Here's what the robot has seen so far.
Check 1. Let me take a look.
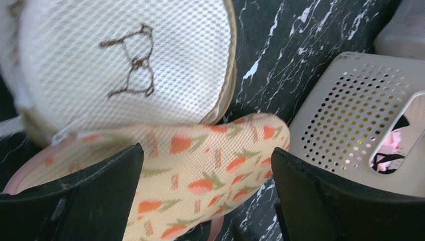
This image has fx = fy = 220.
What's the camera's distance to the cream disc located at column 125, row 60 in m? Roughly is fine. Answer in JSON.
{"value_m": 0.15}
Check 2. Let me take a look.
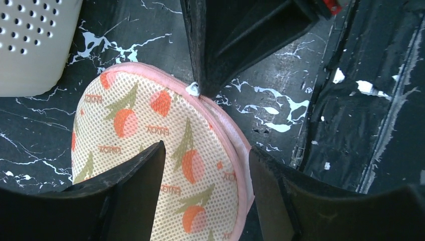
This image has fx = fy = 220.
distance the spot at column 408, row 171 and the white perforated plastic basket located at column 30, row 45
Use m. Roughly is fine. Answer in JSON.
{"value_m": 0.37}
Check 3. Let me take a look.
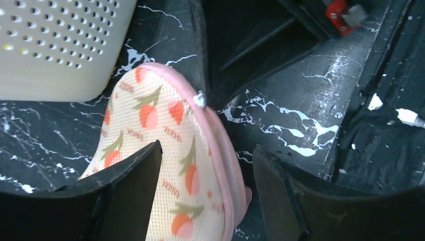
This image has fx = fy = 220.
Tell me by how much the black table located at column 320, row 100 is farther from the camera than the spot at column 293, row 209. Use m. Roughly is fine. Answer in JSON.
{"value_m": 0.14}
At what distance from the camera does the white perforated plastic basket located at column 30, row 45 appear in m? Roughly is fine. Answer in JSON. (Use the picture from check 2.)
{"value_m": 0.18}
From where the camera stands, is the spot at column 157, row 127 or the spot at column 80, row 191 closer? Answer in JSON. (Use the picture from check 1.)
{"value": "spot at column 80, row 191"}
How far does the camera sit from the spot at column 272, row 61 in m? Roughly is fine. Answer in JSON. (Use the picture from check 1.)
{"value_m": 0.29}
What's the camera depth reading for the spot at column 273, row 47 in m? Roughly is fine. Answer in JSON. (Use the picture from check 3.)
{"value_m": 0.11}
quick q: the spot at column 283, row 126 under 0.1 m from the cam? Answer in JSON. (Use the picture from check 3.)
{"value": false}
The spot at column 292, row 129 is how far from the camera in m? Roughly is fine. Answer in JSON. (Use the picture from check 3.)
{"value_m": 0.22}
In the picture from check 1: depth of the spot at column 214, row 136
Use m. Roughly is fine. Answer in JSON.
{"value_m": 0.21}
